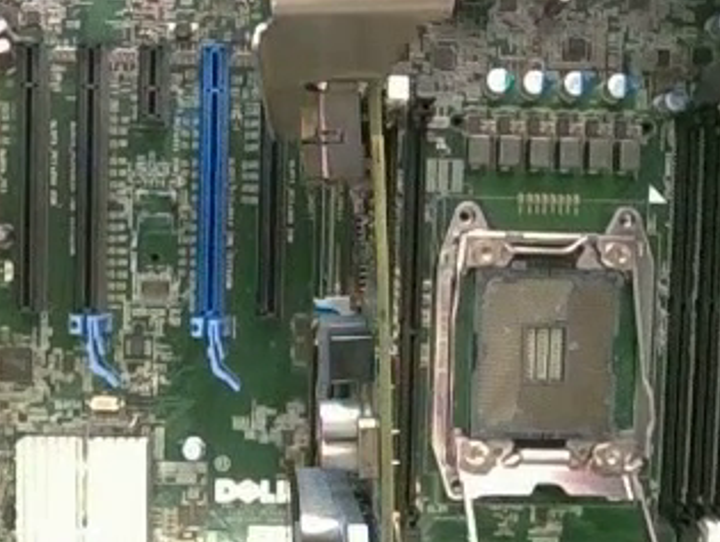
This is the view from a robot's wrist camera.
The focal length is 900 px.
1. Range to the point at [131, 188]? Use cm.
Its depth is about 30.4 cm.
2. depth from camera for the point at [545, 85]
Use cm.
About 31.8 cm.
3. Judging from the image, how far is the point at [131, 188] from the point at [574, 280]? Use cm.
15.5 cm or so.
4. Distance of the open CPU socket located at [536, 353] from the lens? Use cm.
Around 31.6 cm.
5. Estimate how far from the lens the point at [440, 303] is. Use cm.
Somewhere near 31.3 cm.
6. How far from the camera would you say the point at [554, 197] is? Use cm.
Roughly 31.8 cm from the viewpoint.
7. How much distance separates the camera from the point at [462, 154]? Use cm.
Approximately 31.6 cm.
